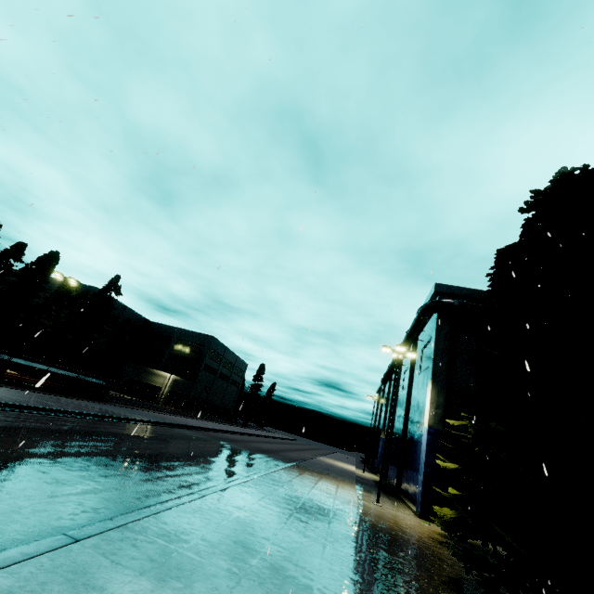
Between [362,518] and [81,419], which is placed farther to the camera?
[81,419]

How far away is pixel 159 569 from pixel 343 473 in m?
28.2

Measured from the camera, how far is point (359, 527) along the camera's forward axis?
10.9 metres

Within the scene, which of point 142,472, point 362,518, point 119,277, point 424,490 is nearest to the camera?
point 142,472

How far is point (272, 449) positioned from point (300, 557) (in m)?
30.5

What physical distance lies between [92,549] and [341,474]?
87.6 feet

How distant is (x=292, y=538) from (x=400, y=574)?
3.12 metres

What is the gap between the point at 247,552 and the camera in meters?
6.20

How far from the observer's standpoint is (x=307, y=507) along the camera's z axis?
11.6 meters

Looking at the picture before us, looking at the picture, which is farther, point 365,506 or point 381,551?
point 365,506

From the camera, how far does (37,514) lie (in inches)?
227

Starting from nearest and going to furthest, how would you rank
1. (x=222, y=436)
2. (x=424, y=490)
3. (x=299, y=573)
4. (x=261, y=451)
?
1. (x=299, y=573)
2. (x=424, y=490)
3. (x=261, y=451)
4. (x=222, y=436)

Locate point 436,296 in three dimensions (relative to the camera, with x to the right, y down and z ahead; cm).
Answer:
(1129, -4, 2402)

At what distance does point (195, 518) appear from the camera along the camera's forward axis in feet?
23.5

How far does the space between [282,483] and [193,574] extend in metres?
11.2

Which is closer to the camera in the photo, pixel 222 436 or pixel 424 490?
pixel 424 490

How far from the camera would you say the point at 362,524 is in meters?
11.4

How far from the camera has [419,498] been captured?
1827cm

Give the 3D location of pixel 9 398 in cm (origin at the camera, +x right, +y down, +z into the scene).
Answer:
(-1481, 524, 1531)

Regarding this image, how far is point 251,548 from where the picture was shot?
6.49 meters

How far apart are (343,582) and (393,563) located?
363 centimetres

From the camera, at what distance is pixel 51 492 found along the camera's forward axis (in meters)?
6.89

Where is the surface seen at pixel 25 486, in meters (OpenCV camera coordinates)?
(-6.19, 4.33, 6.78)
